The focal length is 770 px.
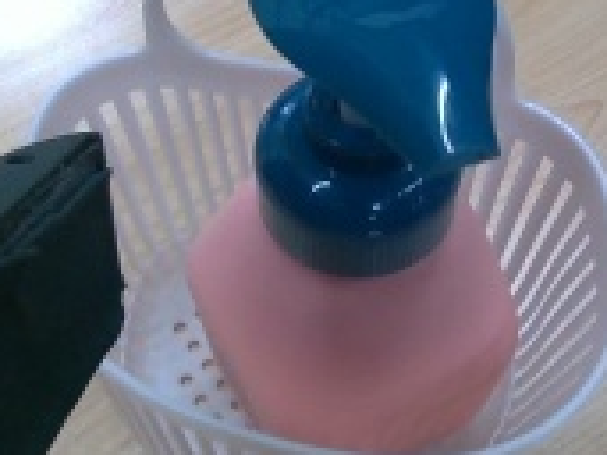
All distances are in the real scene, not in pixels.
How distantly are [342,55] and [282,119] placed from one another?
0.143ft

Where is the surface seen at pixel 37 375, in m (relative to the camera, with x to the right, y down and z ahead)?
(-0.027, 0.015, 0.084)

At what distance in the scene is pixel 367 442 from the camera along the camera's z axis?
0.16 meters

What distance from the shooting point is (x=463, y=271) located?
15.5 centimetres

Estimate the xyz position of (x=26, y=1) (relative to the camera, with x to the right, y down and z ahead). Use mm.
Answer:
(-119, -98, 343)

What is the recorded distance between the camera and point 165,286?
262 millimetres

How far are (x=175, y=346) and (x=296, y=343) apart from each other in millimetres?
110

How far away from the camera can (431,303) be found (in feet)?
0.49

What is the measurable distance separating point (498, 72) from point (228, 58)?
0.225 ft

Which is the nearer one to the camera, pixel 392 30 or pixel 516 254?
pixel 392 30

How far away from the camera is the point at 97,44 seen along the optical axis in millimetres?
329

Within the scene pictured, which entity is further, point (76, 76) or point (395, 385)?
point (76, 76)

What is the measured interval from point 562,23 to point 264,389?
9.42 inches

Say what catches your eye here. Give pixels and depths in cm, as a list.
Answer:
- small white slatted basket [559,275]: 19.0 cm
- pink pump bottle [353,321]: 14.7 cm

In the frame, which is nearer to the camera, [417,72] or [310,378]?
[417,72]

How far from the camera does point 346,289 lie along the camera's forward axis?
0.468ft

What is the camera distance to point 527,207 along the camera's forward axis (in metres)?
0.20

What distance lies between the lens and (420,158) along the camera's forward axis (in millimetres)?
88
